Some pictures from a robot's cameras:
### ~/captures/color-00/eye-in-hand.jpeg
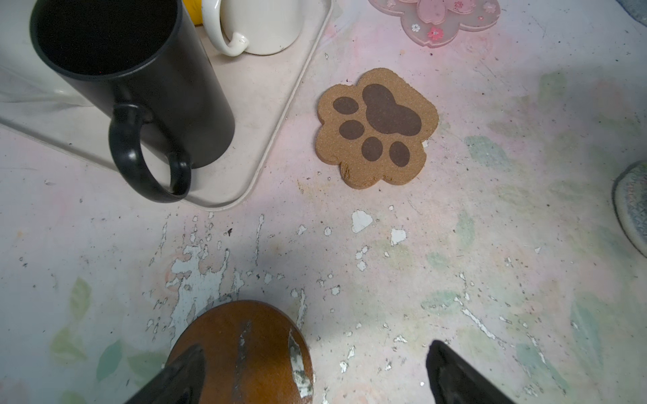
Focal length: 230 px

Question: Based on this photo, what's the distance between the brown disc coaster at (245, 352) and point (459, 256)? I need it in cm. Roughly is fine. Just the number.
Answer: 19

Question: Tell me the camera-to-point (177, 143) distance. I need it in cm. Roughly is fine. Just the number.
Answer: 17

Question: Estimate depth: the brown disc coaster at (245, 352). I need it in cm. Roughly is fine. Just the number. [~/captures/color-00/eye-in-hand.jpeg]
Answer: 17

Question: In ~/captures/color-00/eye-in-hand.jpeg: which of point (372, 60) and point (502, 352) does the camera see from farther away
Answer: point (372, 60)

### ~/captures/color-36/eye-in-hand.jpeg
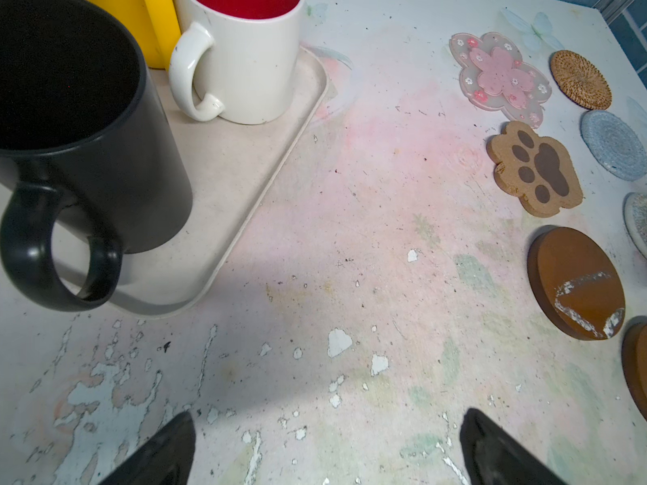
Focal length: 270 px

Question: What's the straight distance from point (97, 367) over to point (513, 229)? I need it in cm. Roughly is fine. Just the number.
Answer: 37

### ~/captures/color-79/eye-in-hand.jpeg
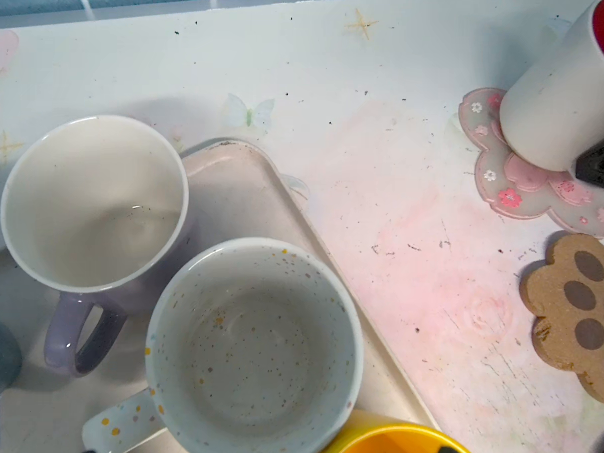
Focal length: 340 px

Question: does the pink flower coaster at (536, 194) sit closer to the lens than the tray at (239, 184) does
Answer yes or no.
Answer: no

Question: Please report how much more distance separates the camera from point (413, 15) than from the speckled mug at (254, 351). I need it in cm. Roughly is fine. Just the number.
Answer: 15

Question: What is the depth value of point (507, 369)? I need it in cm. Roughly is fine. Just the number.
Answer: 25

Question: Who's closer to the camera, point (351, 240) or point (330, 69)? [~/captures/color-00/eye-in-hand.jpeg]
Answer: point (351, 240)

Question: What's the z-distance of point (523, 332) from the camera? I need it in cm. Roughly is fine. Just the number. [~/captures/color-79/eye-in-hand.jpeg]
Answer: 26

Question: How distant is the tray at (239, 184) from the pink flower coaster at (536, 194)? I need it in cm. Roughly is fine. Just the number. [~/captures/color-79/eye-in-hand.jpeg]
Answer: 25

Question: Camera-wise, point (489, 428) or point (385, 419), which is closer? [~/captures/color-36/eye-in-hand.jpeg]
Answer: point (489, 428)

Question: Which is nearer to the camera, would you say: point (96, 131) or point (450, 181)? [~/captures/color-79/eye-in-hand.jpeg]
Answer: point (96, 131)

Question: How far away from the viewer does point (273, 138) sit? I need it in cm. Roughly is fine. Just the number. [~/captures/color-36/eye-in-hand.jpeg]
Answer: 25

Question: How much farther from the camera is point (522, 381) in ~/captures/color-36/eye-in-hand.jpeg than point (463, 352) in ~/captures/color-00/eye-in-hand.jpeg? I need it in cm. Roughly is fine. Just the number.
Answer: 4

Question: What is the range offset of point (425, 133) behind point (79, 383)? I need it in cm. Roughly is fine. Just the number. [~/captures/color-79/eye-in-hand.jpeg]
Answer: 12

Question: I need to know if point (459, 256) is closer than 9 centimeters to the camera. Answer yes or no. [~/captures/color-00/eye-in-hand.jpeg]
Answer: no

